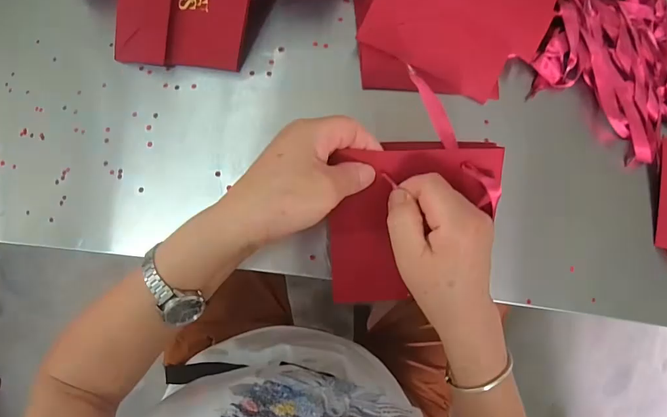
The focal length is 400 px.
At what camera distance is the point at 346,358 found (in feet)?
1.331

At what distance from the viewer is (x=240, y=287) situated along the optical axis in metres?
0.481

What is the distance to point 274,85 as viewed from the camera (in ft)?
1.218

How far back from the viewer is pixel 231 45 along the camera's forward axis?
13.66 inches

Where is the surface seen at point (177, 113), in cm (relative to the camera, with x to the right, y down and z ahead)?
(-14.6, -9.7, 36.0)

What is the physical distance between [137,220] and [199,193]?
66mm

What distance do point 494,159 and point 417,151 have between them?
0.218ft

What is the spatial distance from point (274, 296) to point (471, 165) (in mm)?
321

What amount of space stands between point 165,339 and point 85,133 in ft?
0.800

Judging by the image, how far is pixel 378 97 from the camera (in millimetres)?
400

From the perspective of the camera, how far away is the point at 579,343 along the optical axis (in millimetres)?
1120

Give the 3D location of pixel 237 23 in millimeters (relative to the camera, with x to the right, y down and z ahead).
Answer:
(-85, -176, 340)

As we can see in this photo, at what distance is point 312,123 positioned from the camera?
26.0 cm

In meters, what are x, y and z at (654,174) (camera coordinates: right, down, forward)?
(0.412, -0.071, 0.398)

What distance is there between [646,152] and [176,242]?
0.493m

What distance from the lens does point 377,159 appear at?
11.30 inches

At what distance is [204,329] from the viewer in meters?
0.459
